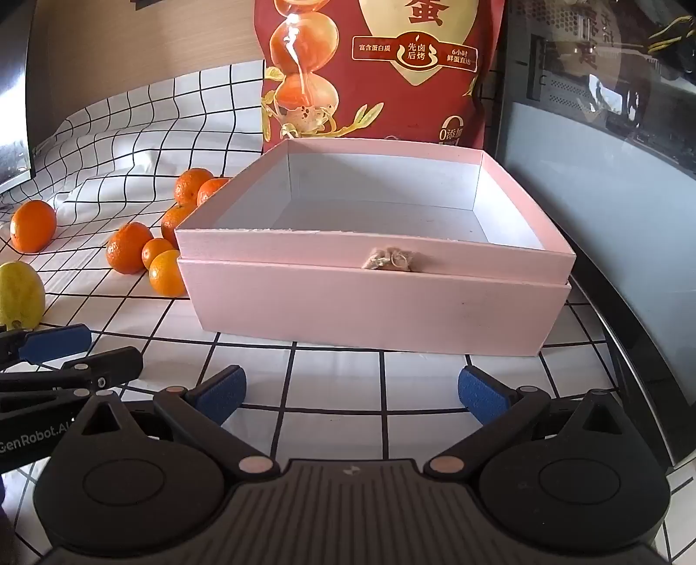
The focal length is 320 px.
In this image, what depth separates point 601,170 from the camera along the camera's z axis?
15.7cm

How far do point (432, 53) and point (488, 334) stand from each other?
0.830 ft

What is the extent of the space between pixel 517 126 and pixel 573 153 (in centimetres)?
11.0

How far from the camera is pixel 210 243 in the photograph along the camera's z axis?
14.2 cm

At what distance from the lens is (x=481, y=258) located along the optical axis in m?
0.131

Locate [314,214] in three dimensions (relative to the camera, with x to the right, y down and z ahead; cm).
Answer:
(-3.6, -7.3, 29.2)

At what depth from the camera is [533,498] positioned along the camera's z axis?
42 mm

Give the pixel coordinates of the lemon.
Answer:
[20,293]

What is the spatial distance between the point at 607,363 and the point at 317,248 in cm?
18.9

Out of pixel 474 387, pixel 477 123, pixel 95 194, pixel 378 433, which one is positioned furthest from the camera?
pixel 95 194

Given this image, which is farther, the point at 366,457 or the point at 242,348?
the point at 242,348

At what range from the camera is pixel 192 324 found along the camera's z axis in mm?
186

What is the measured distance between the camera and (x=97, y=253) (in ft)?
0.856

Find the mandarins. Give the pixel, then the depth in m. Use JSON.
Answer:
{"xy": [130, 247], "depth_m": 0.211}

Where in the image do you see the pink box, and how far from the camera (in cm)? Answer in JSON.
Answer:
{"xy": [374, 304], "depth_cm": 15.1}

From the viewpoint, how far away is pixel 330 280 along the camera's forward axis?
0.145m

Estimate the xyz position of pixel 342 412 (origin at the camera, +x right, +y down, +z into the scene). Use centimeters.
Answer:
(-0.5, 5.5, 14.3)

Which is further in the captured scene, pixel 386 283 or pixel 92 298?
pixel 92 298

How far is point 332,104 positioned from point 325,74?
1.29 inches

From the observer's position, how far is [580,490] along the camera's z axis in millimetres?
40
